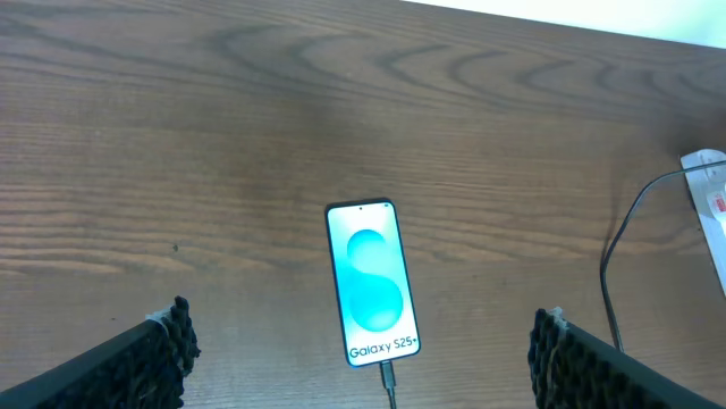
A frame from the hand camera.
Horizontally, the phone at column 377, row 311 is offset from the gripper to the right.
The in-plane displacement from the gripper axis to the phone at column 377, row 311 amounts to 1.1 centimetres to the right and 18.1 centimetres down.
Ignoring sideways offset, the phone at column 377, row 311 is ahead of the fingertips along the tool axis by 20.8 centimetres.
